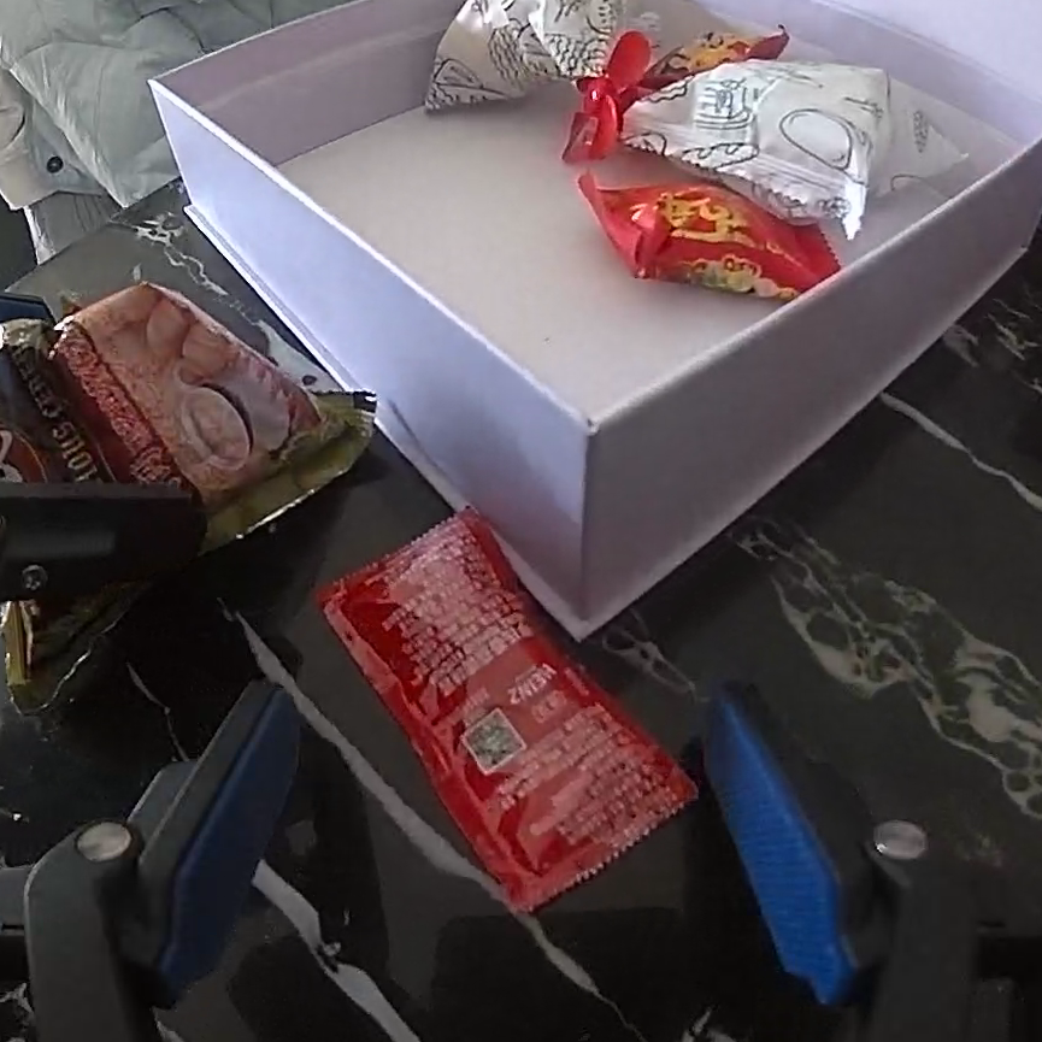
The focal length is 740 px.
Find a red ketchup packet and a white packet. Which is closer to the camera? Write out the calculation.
Red ketchup packet: pixel (549, 779), depth ≈ 12.2 cm
White packet: pixel (549, 7), depth ≈ 20.2 cm
Compare the depths: 12.2 < 20.2
Closer to the camera: red ketchup packet
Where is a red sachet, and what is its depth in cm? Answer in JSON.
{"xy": [710, 236], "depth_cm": 17.5}
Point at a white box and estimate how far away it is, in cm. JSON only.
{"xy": [610, 416], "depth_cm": 9.8}
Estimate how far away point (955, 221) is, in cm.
13.7
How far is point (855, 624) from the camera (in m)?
0.139
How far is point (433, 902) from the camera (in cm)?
11.5
